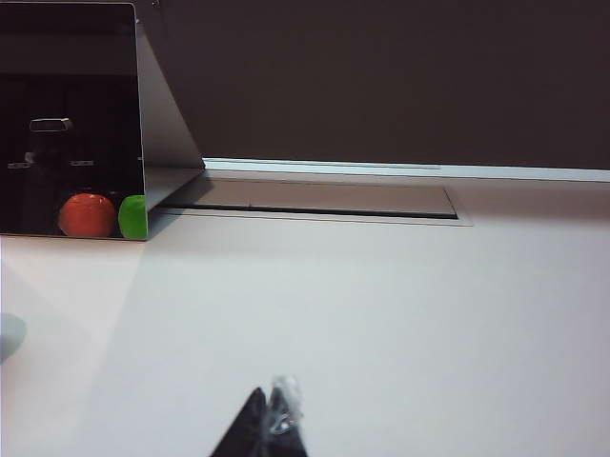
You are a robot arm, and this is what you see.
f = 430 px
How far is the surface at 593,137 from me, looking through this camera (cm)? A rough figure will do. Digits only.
59
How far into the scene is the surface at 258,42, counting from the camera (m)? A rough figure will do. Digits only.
0.55
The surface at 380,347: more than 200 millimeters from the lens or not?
yes
